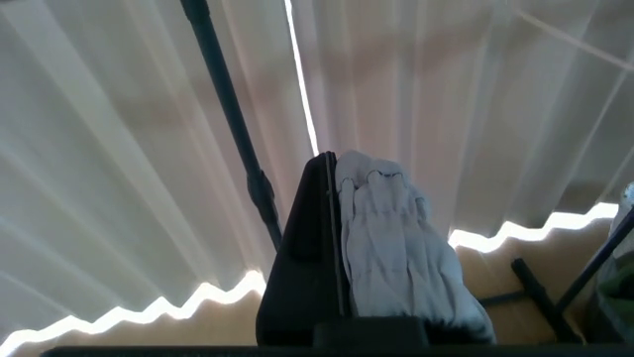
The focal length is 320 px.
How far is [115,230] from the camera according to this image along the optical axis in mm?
874

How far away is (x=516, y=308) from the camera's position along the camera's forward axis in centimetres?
100.2

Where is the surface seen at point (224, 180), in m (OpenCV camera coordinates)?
(-0.212, 0.012, 0.793)

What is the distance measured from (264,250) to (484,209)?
716 mm

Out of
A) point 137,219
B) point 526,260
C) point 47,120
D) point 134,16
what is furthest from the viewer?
point 526,260

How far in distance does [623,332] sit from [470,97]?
0.69 meters

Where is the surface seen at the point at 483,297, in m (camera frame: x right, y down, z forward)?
(0.564, 0.395, 1.046)

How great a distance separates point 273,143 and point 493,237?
0.89 m

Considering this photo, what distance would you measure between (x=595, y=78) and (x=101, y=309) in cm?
162.4

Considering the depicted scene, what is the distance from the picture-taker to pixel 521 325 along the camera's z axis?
967mm

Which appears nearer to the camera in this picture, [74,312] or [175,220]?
[175,220]

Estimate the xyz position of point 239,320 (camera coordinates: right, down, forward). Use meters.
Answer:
(-0.251, 0.505, 1.127)

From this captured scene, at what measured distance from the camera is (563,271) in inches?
41.47

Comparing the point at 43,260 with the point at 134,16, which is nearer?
the point at 134,16

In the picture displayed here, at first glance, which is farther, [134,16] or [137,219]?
[137,219]

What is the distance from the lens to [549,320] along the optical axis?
96.1 cm

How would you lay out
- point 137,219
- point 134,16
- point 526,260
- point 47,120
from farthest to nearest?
point 526,260 → point 137,219 → point 47,120 → point 134,16

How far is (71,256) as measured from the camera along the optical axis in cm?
91.5

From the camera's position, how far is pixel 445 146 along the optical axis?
0.82m

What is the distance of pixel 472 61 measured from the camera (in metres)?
0.67

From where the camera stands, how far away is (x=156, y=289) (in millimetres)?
1080

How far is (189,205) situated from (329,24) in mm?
559

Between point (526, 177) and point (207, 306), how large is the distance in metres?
1.15
